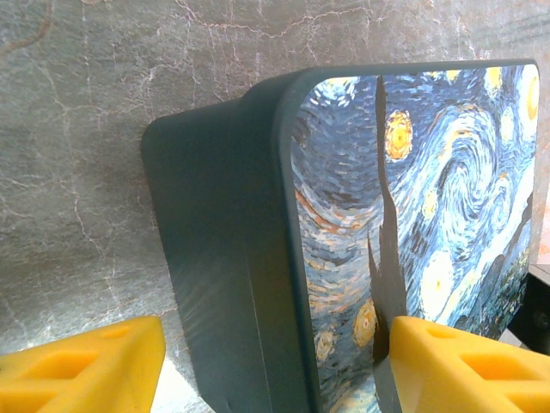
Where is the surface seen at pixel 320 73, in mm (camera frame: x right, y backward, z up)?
(10, -68, 27)

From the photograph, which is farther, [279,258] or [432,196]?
[432,196]

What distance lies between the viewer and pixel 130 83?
0.368ft

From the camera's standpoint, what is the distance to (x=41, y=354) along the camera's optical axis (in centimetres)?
6.9

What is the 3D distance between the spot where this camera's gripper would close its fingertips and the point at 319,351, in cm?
2.2

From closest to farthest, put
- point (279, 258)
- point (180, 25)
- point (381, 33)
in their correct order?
point (279, 258) < point (180, 25) < point (381, 33)

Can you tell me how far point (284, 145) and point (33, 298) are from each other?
0.09m

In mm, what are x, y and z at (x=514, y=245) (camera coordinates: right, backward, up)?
(118, -162, -19)

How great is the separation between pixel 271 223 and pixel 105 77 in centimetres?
8.0

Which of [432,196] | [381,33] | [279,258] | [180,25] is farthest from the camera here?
[381,33]

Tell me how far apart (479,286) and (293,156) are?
0.12 meters

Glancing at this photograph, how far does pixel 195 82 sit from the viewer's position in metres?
0.13

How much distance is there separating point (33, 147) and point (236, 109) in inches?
2.64

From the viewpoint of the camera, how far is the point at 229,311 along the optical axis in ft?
0.31

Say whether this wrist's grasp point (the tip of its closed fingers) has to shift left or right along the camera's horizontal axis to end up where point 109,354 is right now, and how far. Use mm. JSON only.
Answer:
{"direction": "left", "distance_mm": 34}

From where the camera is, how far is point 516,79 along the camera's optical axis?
138 millimetres

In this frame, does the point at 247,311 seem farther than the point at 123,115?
No

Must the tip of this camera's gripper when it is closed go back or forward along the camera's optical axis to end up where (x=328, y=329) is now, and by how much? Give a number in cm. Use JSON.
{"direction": "back", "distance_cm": 1.9}

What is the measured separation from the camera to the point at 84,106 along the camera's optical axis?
104mm

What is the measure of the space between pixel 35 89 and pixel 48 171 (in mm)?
23

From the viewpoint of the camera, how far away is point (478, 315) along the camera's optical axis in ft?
0.46

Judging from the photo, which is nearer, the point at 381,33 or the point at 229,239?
the point at 229,239

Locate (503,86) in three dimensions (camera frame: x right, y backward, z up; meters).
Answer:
(0.089, -0.129, 0.046)

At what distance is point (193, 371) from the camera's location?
0.14 m

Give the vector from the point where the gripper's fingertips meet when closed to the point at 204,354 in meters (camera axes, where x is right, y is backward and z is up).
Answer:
(-0.026, -0.030, -0.019)

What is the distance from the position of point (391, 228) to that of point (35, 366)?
0.09m

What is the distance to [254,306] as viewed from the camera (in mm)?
82
